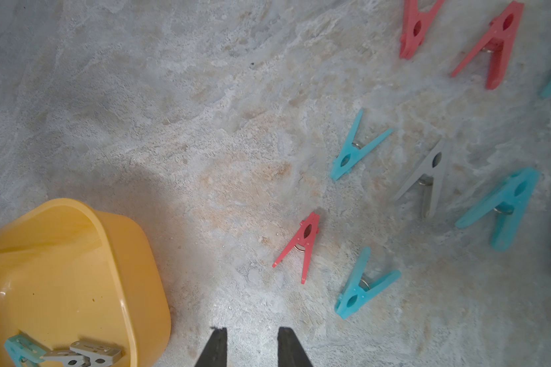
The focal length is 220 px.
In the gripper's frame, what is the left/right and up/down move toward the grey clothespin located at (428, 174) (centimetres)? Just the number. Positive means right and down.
(13.6, -3.3)
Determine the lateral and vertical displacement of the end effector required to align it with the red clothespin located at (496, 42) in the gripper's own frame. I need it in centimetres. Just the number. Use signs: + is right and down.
(17.7, -11.7)
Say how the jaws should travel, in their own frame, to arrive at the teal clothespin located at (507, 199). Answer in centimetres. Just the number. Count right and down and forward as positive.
(17.6, -2.5, 8.0)
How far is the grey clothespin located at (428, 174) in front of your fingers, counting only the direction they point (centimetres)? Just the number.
10.5
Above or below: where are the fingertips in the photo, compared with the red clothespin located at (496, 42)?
below
